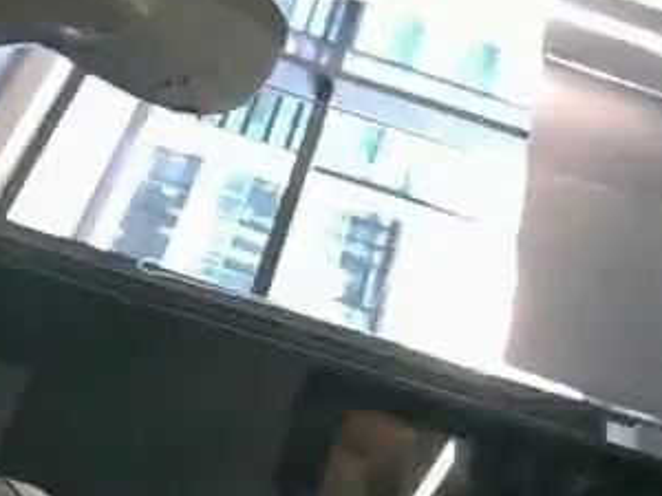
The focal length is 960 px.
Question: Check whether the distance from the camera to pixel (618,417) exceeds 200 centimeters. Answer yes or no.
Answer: yes

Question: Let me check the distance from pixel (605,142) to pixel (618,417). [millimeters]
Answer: about 1156 millimeters

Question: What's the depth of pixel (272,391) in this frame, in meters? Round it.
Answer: about 0.40 meters

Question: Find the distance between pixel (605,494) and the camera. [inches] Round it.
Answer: about 16 inches

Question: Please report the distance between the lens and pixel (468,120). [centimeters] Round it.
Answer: about 372 centimeters

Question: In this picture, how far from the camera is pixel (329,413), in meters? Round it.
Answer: about 0.40 meters

